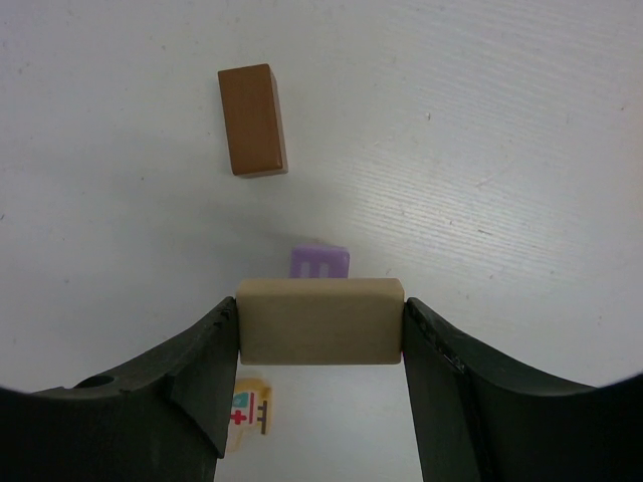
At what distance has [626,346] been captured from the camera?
0.26 meters

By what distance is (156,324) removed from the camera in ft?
0.87

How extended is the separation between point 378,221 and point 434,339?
0.521ft

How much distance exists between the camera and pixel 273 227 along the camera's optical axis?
25.8 cm

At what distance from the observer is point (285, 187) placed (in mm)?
255

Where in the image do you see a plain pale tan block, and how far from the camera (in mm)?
(319, 331), 141 mm

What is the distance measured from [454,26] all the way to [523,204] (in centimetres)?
12.0

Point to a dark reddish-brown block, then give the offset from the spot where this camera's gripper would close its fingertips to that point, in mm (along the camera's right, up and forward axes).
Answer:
[252, 119], offset (-40, 94, 75)

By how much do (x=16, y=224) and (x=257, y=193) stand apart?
0.16m

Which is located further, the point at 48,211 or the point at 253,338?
the point at 48,211

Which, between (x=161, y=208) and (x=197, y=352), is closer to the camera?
(x=197, y=352)

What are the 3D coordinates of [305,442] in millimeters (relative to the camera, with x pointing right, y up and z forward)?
(-14, -136, 270)

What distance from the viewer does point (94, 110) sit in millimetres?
254

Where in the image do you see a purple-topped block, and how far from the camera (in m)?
[322, 261], 0.216 m

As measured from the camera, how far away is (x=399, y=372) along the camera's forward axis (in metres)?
0.26

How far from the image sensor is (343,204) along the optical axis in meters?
0.26

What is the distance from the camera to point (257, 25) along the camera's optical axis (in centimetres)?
24.6

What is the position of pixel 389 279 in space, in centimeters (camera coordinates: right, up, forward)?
(2.3, -1.3, 14.6)

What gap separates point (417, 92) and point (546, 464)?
0.23m

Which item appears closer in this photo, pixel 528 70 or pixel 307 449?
pixel 528 70
